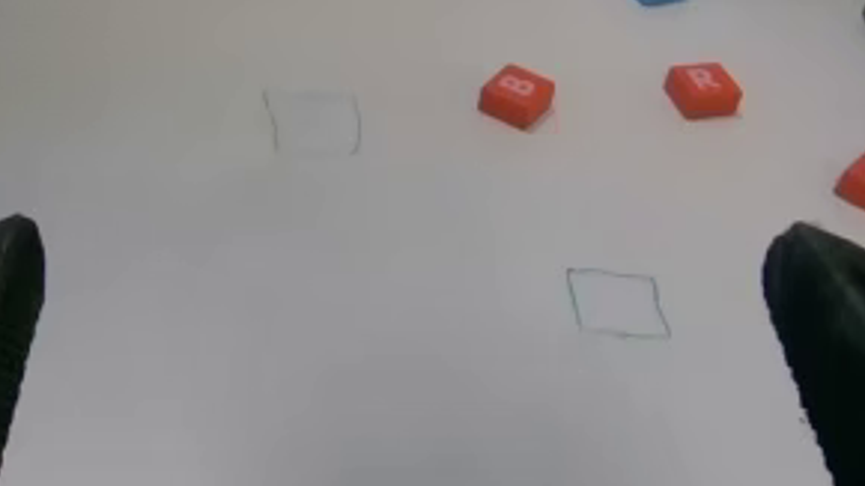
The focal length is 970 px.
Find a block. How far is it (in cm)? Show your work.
Position in the image: (702, 90)
Edges: (666, 90), (741, 90)
Apparent size = 741 - 666 = 75 px
Actual size ≈ 3.9 cm
Depth = focal length × actual size / apparent size = 970 × 3.9 / 75 = 50.4 cm
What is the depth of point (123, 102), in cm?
51.0
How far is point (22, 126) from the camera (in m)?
0.492
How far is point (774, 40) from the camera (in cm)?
58.3
